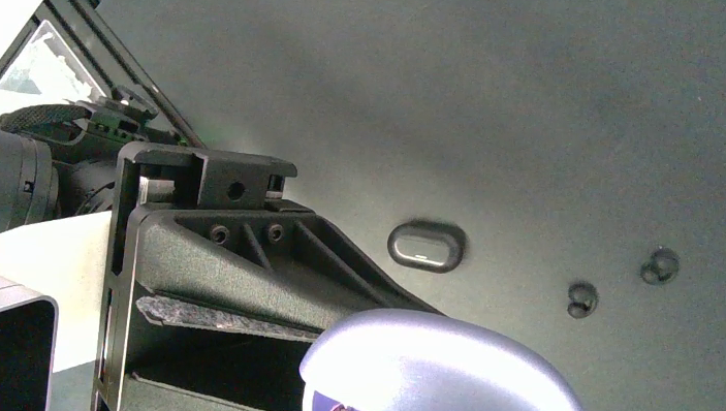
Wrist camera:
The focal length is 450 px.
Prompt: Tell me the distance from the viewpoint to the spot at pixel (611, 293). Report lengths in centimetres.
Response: 38 cm

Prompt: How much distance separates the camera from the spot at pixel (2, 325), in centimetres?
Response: 10 cm

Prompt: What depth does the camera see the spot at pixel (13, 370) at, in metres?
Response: 0.11 m

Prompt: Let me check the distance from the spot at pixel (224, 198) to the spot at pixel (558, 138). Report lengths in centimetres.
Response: 33 cm

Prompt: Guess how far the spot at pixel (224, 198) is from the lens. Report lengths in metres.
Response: 0.15 m

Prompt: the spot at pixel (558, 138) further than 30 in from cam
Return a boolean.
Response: false

